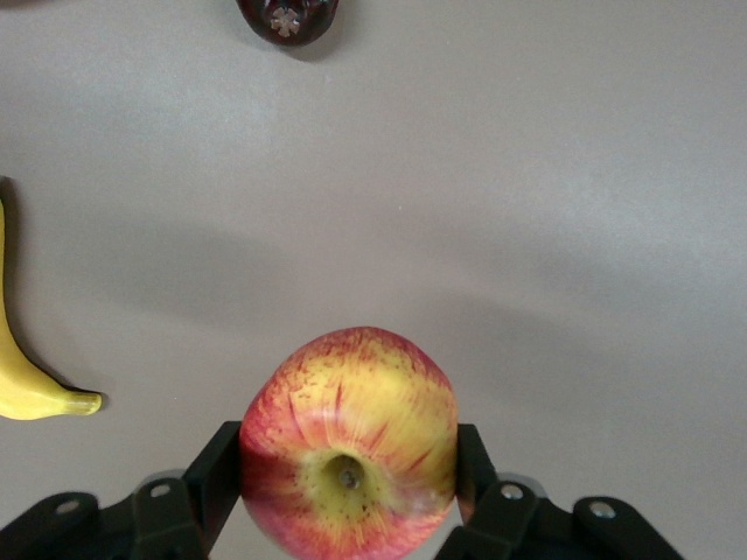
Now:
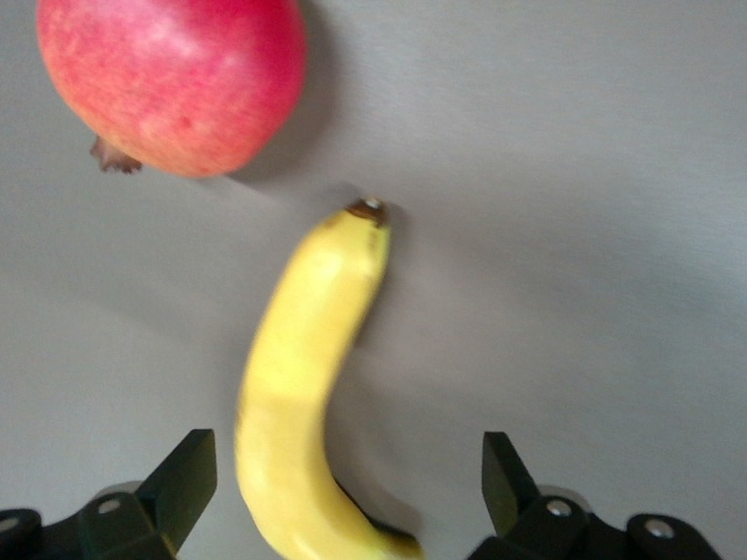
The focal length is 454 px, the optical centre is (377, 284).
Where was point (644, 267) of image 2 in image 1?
[152, 186]
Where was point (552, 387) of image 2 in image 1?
[135, 269]
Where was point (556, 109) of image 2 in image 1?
[72, 109]
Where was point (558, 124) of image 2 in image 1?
[76, 117]
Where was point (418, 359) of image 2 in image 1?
[56, 269]
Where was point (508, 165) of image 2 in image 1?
[60, 144]
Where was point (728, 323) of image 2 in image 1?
[207, 209]
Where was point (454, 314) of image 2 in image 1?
[65, 236]
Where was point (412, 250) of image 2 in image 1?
[28, 202]
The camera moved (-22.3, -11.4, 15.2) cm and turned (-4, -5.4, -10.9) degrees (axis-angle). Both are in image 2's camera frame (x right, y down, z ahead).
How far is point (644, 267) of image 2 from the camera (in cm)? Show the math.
Match in image 1: (152, 186)
Lens distortion: small
With the camera's turn undone = (152, 186) rotated by (4, 5.4, 10.9) degrees = (224, 121)
Shift in x = 224 - 644 = -420 px
Pixels from centre = 224 - 377 = -153 px
Depth = (focal length * move right - pixels from centre * move ahead) / shift = (454 * (-22.3) - (-153) * 15.2) / (-420) = (-10124.2 - (-2325.6)) / (-420) = -7798.6 / (-420) = 18.6 cm
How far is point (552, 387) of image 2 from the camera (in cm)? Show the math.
Match in image 1: (135, 269)
Lens distortion: small
With the camera's turn undone = (135, 269) rotated by (4, 5.4, 10.9) degrees = (195, 199)
Shift in x = 195 - 552 = -357 px
Pixels from centre = 195 - 377 = -182 px
Depth = (focal length * move right - pixels from centre * move ahead) / shift = (454 * (-22.3) - (-182) * 15.2) / (-357) = (-10124.2 - (-2766.4)) / (-357) = -7357.8 / (-357) = 20.6 cm
